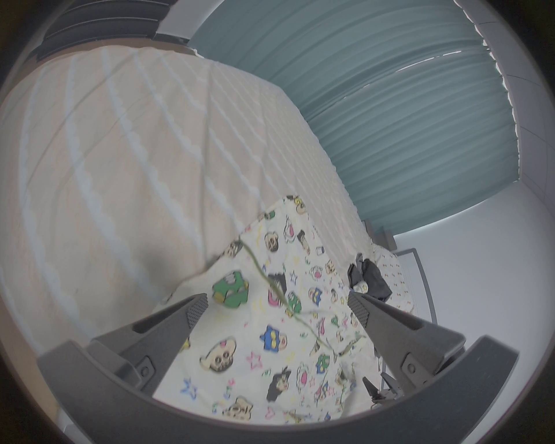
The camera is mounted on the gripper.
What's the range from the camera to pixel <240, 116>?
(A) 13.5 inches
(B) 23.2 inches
A
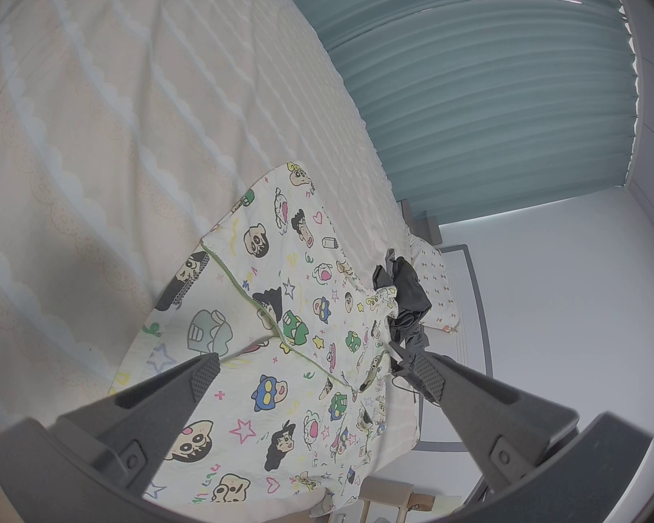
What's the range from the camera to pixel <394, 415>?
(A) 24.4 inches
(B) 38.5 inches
A
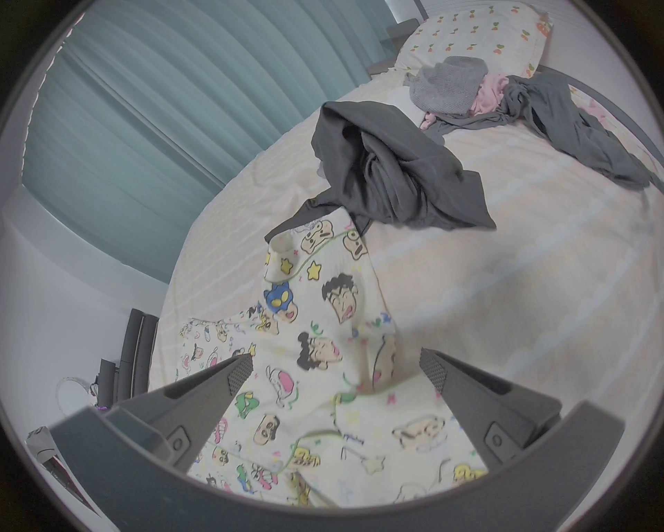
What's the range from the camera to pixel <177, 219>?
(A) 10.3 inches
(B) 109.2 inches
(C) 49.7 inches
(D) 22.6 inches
C
